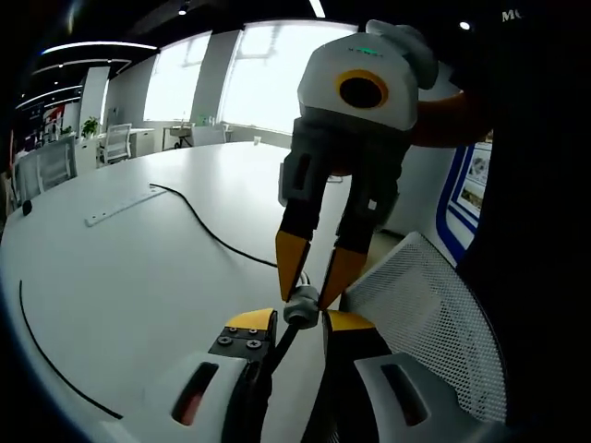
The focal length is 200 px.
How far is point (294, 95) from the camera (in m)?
2.205
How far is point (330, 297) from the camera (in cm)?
12.3
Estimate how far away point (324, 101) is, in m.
0.098
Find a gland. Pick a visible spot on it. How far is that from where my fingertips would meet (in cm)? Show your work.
Where the fingertips would meet: pixel (304, 314), depth ≈ 11.6 cm
Gland: pixel (302, 311), depth ≈ 11.2 cm
Forward = object depth - fingertip depth = 11.2 - 11.6 = -0.4 cm
Right of the fingertips ≈ -0.1 cm
Down from the fingertips ≈ -0.4 cm
Total distance = sqrt(forward^2 + right^2 + down^2) = sqrt((-0.4)^2 + (-0.1)^2 + (-0.4)^2) = 0.6 cm
